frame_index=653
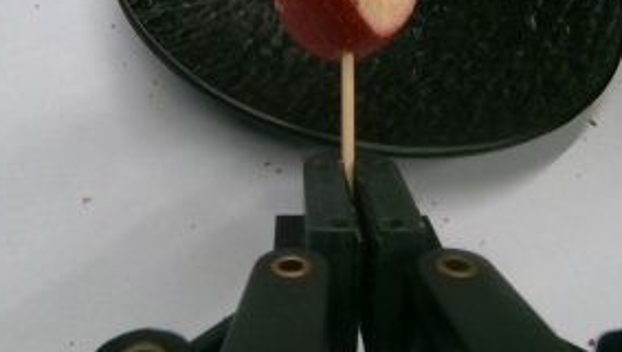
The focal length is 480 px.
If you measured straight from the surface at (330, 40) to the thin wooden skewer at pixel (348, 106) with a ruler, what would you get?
approx. 1.4 cm
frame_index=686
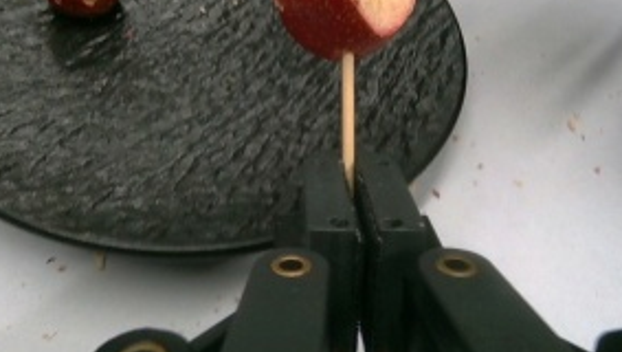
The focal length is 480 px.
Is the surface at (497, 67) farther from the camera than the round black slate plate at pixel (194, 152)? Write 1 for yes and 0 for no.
1
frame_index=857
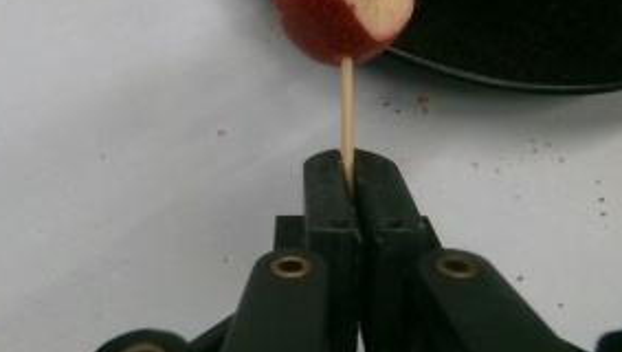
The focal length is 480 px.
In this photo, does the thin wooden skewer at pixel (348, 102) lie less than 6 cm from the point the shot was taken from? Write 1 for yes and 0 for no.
0
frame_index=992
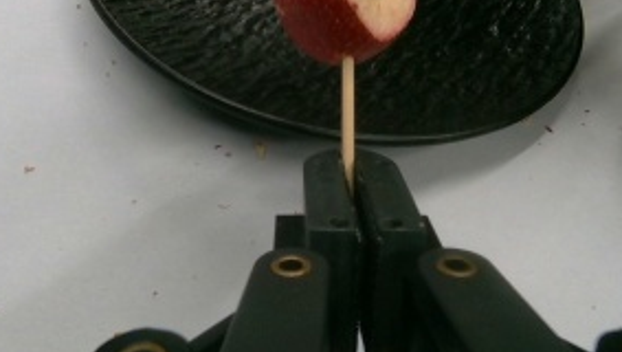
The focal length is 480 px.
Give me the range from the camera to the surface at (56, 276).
approx. 12.7 cm
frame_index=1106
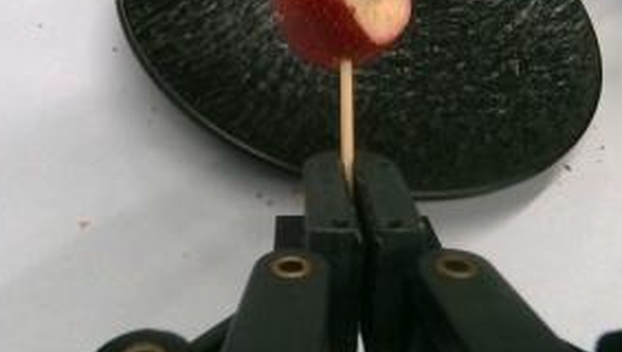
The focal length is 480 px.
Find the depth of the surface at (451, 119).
approx. 18.6 cm
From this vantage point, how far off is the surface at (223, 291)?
approx. 14.9 cm
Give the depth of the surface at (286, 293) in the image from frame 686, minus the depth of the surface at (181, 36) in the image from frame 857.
-10.6 cm
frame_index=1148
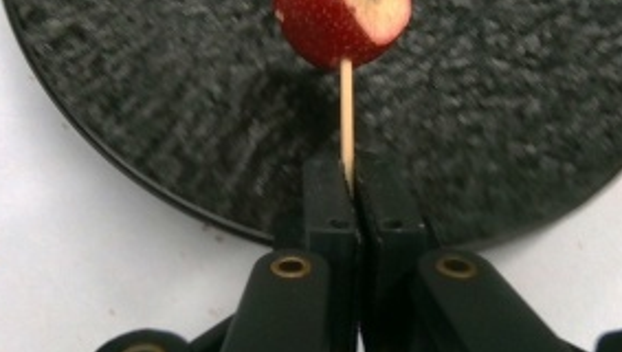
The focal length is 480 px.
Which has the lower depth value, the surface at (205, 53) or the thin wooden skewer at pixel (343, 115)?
the thin wooden skewer at pixel (343, 115)
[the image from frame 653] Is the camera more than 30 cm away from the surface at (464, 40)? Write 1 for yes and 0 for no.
0
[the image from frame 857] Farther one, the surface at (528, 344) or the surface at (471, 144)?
the surface at (471, 144)
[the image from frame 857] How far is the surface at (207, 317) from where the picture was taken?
approx. 12.6 cm
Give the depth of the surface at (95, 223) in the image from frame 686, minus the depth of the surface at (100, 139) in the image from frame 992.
-2.6 cm
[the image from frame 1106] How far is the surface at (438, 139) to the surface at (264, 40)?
approx. 7.9 cm
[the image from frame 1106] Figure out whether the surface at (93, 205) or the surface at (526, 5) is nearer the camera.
the surface at (93, 205)
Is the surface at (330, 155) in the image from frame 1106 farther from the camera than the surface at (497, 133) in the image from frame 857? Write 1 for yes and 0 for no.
0
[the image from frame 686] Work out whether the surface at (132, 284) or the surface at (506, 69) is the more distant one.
the surface at (506, 69)
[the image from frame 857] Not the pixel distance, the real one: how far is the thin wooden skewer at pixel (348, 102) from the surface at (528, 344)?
approx. 5.8 cm
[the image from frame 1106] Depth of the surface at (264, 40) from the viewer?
approx. 19.2 cm
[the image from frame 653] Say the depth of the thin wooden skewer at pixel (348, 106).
approx. 9.8 cm
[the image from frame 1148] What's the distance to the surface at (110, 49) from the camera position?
approx. 12.2 cm
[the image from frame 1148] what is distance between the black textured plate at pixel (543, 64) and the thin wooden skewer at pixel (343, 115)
approx. 8.2 cm
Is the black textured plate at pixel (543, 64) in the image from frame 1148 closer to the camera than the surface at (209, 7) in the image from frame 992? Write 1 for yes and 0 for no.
1
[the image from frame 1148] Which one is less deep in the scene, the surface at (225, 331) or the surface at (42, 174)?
the surface at (225, 331)
